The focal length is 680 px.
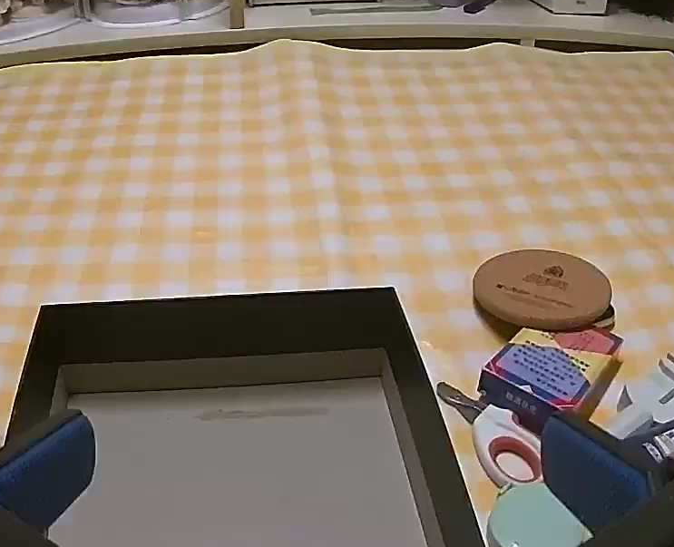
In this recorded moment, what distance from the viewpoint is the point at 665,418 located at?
0.36 meters

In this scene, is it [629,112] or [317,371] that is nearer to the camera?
[317,371]

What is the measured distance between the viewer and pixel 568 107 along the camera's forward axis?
66.4 cm

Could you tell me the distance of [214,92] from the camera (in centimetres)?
66.7

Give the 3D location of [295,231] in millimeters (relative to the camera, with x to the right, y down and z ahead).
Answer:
(-31, -31, 510)

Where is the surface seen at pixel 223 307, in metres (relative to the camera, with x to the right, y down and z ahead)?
(-0.061, 0.018, 0.361)

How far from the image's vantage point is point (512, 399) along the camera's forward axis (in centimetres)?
38.2

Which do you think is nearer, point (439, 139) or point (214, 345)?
point (214, 345)

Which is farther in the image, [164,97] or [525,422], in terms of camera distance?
[164,97]

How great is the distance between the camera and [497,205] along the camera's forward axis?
544mm

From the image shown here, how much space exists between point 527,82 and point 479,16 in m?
0.16

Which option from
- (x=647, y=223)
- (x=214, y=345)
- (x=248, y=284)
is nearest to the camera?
(x=214, y=345)

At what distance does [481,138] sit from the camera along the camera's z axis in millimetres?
619

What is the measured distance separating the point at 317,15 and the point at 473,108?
253mm

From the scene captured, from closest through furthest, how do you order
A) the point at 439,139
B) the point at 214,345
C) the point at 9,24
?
the point at 214,345, the point at 439,139, the point at 9,24

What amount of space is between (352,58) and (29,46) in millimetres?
396

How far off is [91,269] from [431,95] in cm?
38.9

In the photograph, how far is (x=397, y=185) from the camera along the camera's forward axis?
0.56 metres

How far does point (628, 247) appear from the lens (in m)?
0.51

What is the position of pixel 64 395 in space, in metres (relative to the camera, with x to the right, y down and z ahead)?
(-0.159, 0.072, 0.370)

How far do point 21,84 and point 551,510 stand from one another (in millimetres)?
666

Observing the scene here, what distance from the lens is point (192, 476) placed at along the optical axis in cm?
34.3

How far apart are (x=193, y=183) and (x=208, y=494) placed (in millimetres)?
290
